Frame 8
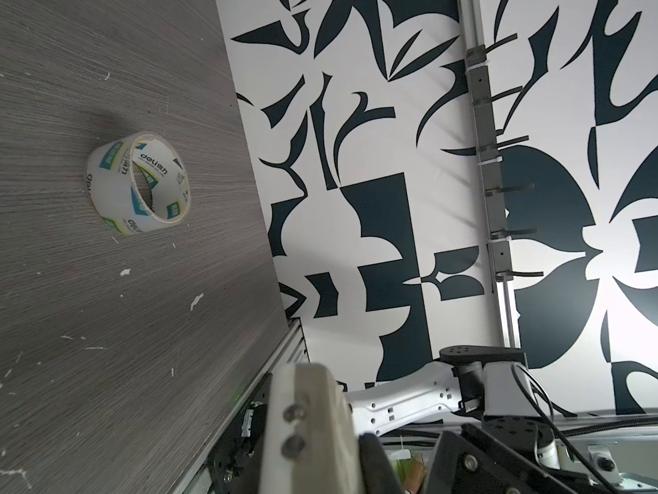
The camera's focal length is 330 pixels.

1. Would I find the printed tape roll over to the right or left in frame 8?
left
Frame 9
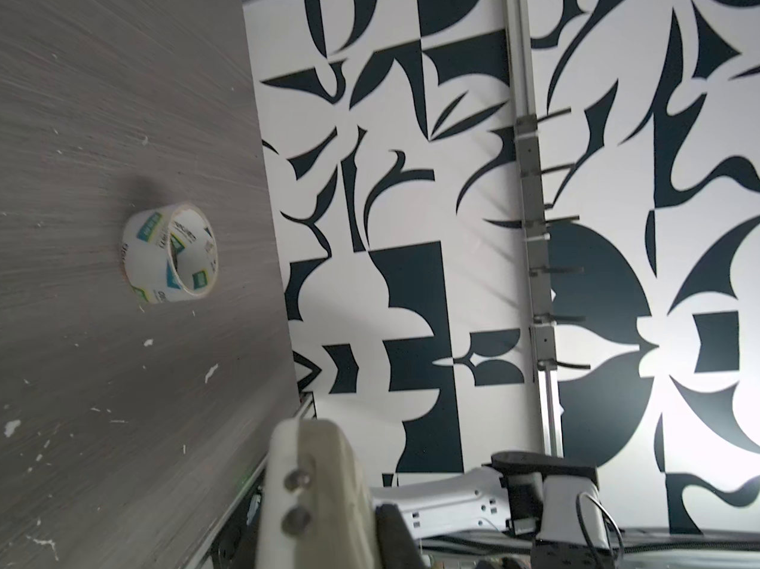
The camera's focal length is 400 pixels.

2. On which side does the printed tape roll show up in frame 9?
left
